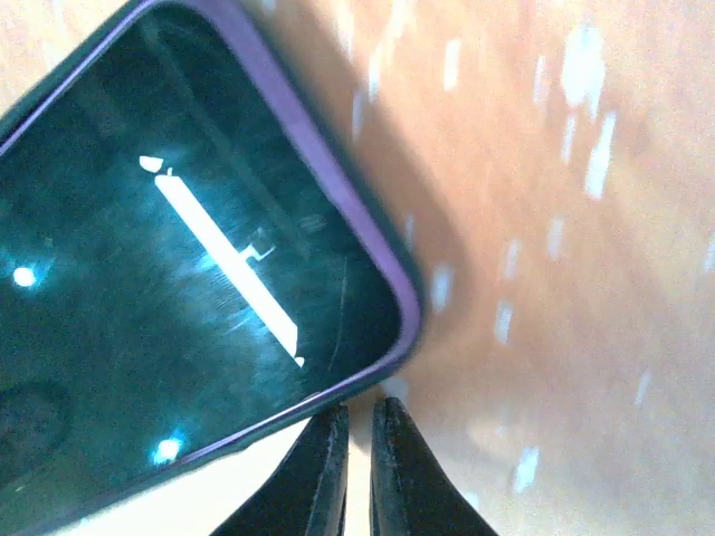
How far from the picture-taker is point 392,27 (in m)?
0.073

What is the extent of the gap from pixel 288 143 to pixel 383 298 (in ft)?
0.105

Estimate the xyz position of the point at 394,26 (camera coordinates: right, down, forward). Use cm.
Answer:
(0.6, -4.0, 7.3)

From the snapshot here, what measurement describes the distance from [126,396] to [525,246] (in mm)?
87

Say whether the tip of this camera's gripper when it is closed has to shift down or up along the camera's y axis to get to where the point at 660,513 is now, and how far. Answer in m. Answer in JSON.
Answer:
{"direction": "down", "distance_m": 0.019}

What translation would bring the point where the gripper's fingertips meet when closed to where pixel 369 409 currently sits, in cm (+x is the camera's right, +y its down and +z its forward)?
(0.1, -0.1, 0.0)

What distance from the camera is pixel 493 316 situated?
8.5 centimetres

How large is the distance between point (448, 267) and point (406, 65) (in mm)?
37

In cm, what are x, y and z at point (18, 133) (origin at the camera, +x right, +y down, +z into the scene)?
(-6.5, -2.5, 8.3)

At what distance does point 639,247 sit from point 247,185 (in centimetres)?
7.0

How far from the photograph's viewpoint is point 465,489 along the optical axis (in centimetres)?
9.8

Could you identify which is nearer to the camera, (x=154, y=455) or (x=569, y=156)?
(x=569, y=156)

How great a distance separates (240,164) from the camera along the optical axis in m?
0.076

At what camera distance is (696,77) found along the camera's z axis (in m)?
0.068

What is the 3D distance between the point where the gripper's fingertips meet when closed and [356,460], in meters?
0.013

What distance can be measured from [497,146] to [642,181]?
0.98 inches

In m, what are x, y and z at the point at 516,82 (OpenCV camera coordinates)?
(0.027, -0.031, 0.072)

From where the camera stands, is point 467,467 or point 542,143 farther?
point 467,467

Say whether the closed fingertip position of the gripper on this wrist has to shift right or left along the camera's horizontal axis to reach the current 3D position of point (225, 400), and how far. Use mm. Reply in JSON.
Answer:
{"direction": "left", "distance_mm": 28}

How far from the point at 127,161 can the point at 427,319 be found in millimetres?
64

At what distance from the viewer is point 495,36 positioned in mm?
71

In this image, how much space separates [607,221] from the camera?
7.6cm

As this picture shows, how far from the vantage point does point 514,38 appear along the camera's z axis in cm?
7.1

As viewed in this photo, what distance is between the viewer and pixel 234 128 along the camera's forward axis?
7.4 centimetres
